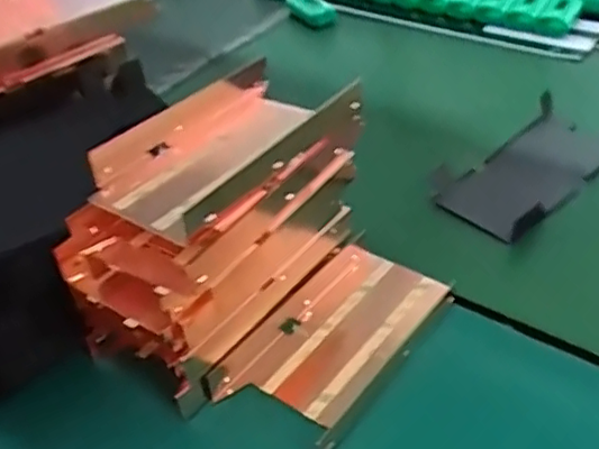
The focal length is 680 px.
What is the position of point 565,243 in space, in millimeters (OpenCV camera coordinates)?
(213, 15, 534)

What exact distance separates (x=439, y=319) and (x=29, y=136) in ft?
0.99

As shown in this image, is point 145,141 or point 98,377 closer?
point 145,141

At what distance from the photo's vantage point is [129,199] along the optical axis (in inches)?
15.10

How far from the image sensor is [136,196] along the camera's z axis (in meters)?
0.39

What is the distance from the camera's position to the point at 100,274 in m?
0.41

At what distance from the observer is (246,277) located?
0.42 m

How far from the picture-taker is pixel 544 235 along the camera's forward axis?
1.719ft

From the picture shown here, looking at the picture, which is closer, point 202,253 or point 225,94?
point 202,253

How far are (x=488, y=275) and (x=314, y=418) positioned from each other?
7.51 inches

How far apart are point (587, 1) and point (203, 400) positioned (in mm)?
612

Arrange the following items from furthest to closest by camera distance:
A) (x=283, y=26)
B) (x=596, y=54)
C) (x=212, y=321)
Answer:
1. (x=283, y=26)
2. (x=596, y=54)
3. (x=212, y=321)

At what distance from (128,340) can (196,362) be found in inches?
2.63

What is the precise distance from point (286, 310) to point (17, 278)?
16.6 cm

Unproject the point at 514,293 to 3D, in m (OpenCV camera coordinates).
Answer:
(0.166, 0.054, 0.519)

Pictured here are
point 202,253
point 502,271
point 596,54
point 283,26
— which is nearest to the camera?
point 202,253

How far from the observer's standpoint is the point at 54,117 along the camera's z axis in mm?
475

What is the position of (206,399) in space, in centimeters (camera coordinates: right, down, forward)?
(-5.7, 10.7, 42.0)

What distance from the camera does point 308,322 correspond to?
0.47 meters

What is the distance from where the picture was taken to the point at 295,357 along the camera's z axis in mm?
445

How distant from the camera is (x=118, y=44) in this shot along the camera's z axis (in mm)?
495

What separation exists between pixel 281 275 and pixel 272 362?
5.9 cm

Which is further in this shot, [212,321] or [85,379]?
[85,379]
